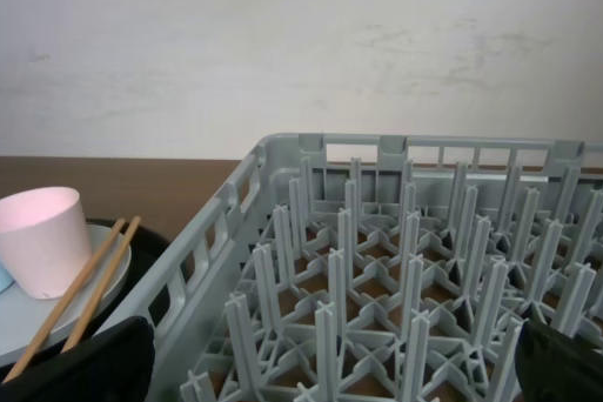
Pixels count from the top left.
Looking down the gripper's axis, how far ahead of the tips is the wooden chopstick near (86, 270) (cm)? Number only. 20.9
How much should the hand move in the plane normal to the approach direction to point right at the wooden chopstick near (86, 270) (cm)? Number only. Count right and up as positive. (-22.3, -13.0)
